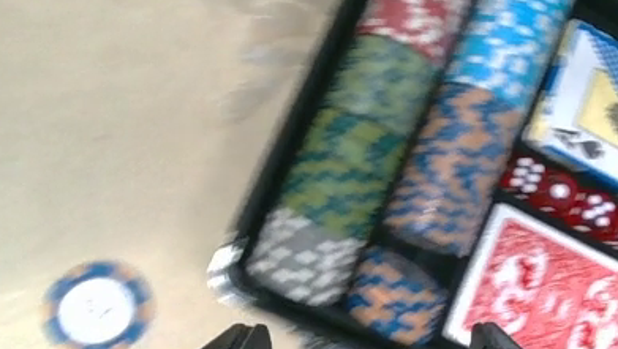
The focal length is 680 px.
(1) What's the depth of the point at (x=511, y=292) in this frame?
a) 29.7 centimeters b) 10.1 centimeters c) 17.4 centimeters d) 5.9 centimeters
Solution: a)
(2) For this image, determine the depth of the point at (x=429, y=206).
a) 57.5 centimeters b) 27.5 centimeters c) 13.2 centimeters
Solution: b)
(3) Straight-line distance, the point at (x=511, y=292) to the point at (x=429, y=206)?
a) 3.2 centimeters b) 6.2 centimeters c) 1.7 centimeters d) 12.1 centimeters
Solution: b)
